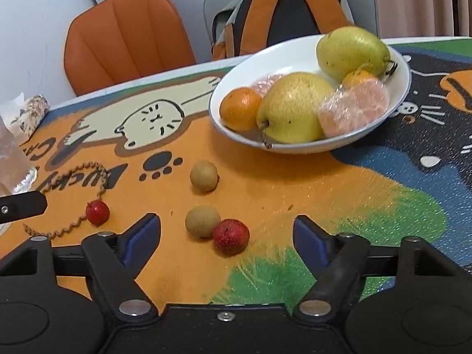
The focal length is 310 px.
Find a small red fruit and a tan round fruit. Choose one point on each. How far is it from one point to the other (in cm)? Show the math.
Small red fruit: pixel (229, 234), depth ~ 20.8 cm
Tan round fruit: pixel (202, 218), depth ~ 22.6 cm
Gap across the image ~ 2.2 cm
Depth gap = 22.6 - 20.8 = 1.8 cm
Total distance = sqrt(gap across the image**2 + depth gap**2) = sqrt(2.2**2 + 1.8**2) = 2.8 cm
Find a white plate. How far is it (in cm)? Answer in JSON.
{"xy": [295, 55], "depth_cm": 35.9}
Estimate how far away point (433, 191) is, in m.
0.187
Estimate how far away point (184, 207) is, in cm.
27.0
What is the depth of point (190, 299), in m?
0.196
